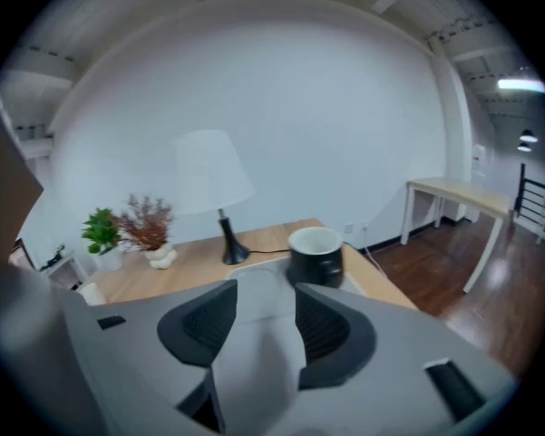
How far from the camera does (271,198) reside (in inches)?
37.28

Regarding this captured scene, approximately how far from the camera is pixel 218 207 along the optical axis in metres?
0.263

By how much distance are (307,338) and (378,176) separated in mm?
1276

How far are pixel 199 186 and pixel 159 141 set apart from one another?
98.0 centimetres

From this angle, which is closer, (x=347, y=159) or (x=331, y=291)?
(x=331, y=291)

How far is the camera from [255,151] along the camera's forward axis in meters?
0.834

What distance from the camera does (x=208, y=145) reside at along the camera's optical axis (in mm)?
246

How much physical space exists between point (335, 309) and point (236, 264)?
0.365 metres

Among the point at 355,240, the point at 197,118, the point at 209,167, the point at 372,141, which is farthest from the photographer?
the point at 355,240

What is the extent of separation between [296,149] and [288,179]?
0.214 m

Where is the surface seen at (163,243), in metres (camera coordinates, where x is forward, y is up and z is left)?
(0.390, -0.089, 0.375)

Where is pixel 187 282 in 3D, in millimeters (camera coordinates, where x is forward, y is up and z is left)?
(330, -186, 243)

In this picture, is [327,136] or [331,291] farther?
[327,136]

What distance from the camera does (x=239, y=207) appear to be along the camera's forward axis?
0.953 metres

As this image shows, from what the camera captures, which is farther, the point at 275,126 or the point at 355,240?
the point at 355,240

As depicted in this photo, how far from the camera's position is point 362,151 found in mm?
871

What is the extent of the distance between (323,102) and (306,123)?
0.208 m

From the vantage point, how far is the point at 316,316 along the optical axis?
78 millimetres

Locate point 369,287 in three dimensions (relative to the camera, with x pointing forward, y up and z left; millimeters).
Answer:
(245, -151, -212)

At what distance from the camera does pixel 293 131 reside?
2.641ft

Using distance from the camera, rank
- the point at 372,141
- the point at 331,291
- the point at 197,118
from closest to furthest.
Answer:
the point at 331,291
the point at 197,118
the point at 372,141

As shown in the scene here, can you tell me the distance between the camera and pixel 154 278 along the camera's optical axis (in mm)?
344

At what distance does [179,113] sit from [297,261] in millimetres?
1166
